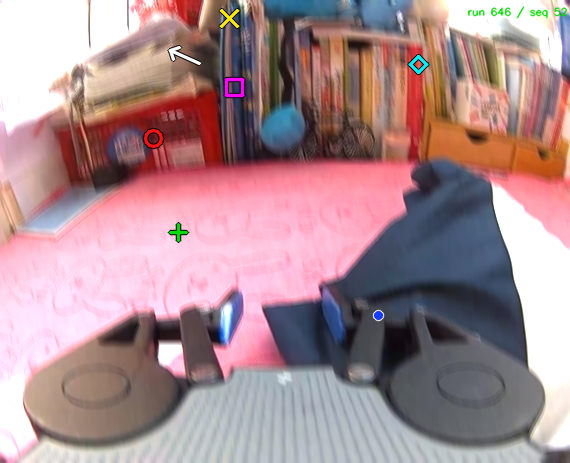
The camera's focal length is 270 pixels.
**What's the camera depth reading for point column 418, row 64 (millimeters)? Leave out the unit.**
351

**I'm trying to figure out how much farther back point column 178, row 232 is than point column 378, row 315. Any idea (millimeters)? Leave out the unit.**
177

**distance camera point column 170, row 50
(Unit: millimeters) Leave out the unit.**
291

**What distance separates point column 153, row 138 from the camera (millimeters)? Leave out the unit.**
405

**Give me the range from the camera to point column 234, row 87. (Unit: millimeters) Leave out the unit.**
377

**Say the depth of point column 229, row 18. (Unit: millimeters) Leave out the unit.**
313

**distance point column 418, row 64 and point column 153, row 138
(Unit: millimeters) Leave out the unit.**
480

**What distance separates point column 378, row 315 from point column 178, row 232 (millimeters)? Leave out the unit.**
231

